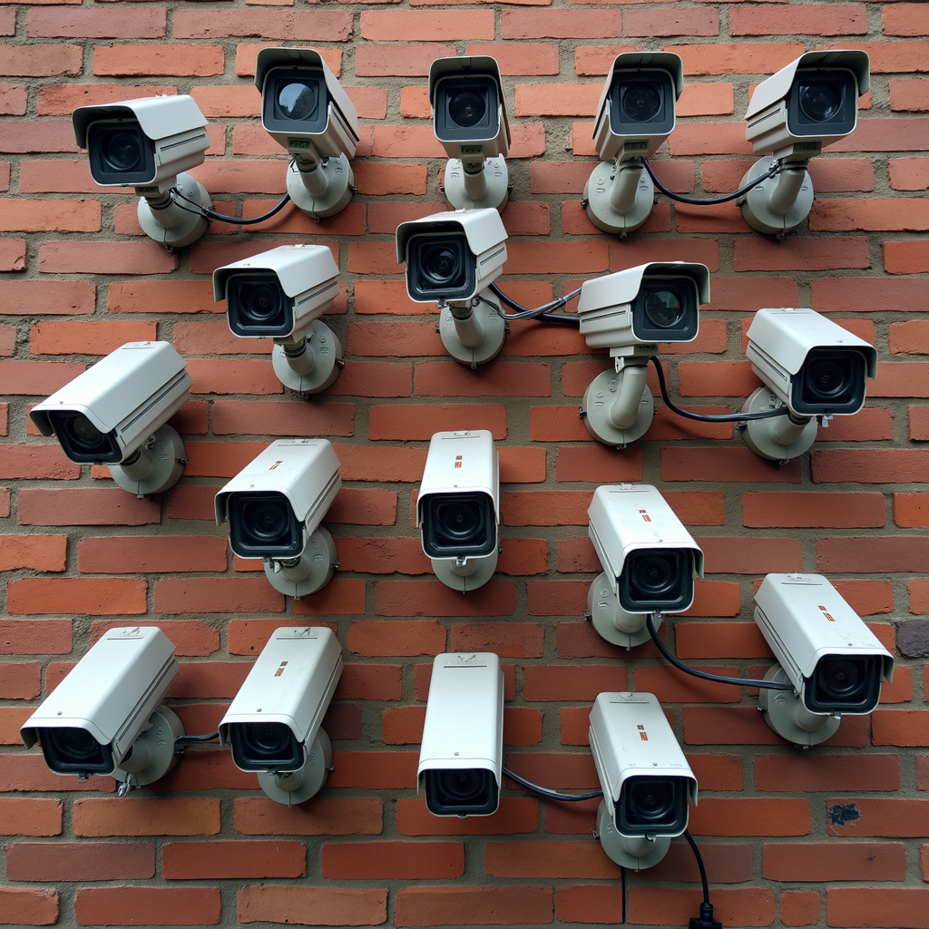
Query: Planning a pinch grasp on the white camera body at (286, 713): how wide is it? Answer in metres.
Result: Roughly 0.12 meters
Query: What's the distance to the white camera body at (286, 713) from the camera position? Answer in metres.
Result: Roughly 1.24 meters
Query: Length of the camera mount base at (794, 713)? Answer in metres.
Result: Roughly 0.12 meters
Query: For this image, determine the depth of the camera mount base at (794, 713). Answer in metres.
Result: Roughly 1.41 meters
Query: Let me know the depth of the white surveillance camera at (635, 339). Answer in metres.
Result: Roughly 1.27 meters
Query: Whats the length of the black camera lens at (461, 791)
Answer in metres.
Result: Roughly 0.09 meters
